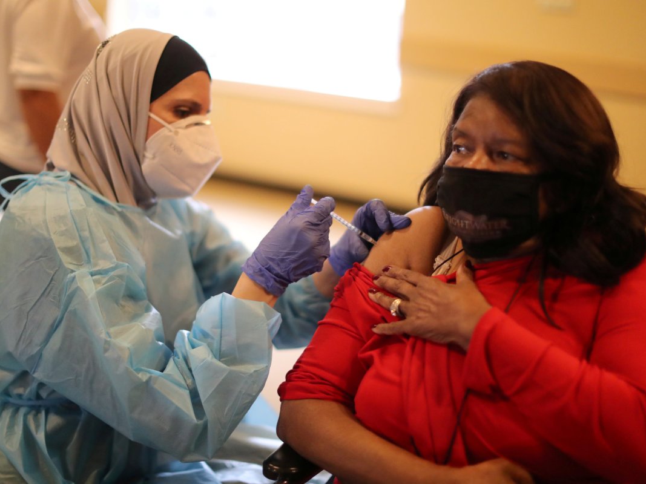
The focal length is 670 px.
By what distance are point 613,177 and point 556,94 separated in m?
0.19

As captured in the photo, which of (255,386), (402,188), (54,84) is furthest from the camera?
(402,188)

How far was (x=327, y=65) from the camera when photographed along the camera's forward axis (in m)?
5.37

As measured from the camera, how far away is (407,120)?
4839mm

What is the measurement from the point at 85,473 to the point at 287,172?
13.3ft

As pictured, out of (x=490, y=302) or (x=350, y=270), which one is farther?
(x=350, y=270)

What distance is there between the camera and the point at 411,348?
127 cm

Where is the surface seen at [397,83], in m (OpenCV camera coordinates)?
(0.57, -1.21, 5.09)

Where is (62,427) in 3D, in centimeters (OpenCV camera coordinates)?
(-59, 42, 152)

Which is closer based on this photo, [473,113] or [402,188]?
[473,113]

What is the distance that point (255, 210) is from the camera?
5012 millimetres

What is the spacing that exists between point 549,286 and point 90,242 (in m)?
0.97

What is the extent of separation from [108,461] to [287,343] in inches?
23.1

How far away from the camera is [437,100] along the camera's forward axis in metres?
4.66

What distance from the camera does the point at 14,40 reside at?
6.98ft

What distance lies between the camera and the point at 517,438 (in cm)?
115

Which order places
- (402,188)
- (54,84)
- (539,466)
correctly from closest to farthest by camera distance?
(539,466)
(54,84)
(402,188)

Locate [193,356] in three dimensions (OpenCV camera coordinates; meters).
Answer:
(-0.27, 0.24, 1.40)

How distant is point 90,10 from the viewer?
2.35 meters

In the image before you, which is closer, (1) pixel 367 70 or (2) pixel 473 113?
(2) pixel 473 113

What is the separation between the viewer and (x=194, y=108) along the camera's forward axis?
1.74 metres

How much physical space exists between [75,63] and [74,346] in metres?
1.25

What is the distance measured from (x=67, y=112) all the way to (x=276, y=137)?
12.2ft
